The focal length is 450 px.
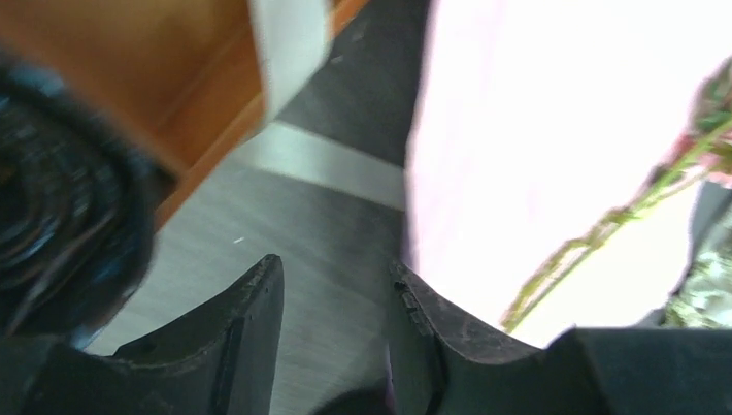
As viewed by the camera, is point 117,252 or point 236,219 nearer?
point 117,252

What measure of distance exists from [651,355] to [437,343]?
4.3 cm

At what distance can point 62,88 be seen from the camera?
0.318 ft

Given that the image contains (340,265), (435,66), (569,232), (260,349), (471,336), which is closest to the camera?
(471,336)

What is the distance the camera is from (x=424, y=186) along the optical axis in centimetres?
28.2

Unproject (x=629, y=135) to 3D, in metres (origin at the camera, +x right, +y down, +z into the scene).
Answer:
(0.232, -0.063, 0.406)

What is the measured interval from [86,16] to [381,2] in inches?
4.89

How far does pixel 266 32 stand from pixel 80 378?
124 millimetres

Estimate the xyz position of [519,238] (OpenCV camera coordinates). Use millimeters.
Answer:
(127, 26, 378)

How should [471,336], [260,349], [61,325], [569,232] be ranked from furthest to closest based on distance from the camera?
[569,232] > [61,325] > [260,349] > [471,336]

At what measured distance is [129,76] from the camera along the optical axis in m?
0.159

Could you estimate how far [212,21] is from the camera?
0.167 m

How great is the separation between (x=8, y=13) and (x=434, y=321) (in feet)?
0.511

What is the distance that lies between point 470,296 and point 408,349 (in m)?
0.305

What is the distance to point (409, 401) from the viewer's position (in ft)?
0.297

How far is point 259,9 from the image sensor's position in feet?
0.449

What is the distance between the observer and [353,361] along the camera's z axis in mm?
339

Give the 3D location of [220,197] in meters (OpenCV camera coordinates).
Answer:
(-0.070, -0.005, 0.209)

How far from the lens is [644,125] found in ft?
1.360

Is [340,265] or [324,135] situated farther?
[340,265]

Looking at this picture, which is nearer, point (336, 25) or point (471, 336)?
point (471, 336)

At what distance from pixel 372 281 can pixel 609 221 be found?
0.297 m

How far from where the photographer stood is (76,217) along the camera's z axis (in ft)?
0.420
